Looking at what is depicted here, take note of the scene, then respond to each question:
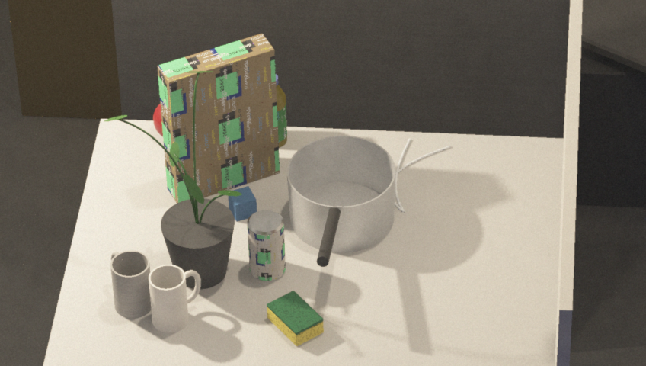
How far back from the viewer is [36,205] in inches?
251.67

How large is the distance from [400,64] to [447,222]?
523 millimetres

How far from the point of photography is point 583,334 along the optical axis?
6036mm

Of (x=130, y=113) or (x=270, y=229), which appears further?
(x=130, y=113)

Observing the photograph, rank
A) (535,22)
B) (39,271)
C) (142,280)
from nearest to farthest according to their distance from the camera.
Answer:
1. (142,280)
2. (535,22)
3. (39,271)

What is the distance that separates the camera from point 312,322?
15.869ft

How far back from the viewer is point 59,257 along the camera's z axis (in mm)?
6258

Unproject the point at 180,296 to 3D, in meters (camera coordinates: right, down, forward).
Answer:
(-0.251, 0.200, 4.830)

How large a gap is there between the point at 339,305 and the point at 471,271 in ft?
0.833

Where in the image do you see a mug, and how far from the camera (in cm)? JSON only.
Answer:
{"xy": [131, 284], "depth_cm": 484.9}

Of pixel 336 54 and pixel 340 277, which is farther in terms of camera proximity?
pixel 336 54

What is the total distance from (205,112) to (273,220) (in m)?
0.255

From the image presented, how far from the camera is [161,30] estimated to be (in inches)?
216.13

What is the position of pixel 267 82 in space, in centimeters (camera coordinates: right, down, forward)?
(-10.2, -18.4, 503.3)

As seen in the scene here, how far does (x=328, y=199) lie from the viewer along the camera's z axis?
5.126 meters

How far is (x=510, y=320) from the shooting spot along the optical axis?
16.012 feet

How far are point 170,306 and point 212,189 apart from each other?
0.375m

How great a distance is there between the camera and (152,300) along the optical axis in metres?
4.841
